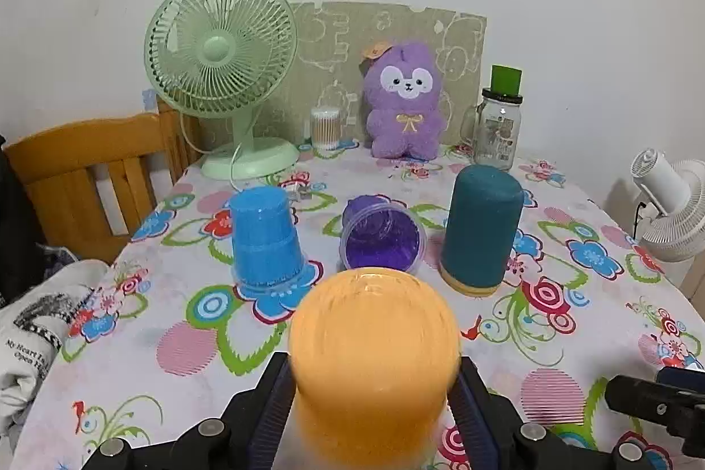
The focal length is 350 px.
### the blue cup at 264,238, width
58 mm

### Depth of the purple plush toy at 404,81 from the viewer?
537 mm

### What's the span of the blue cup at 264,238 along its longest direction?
91 mm

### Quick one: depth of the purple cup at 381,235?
378 mm

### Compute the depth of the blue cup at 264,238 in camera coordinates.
290 mm

